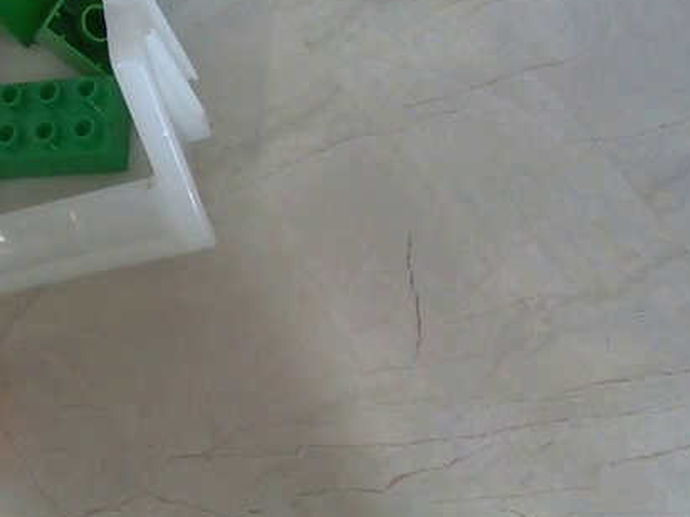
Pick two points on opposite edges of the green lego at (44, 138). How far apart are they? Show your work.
Real size ≈ 3.5 cm
Endpoints: (41, 82), (47, 175)
Size in the image = √((47 - 41)² + (175 - 82)²) = 93 px
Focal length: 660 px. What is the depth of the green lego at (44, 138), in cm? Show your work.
Depth = focal length · real size / size in the image = 660 · 3.5 / 93 = 24.8 cm
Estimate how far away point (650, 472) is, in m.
0.215
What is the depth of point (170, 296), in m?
0.258
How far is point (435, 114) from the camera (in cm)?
24.6
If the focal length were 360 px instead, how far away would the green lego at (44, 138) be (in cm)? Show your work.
Depth = focal length · real size / size in the image = 360 · 3.5 / 93 = 13.5 cm
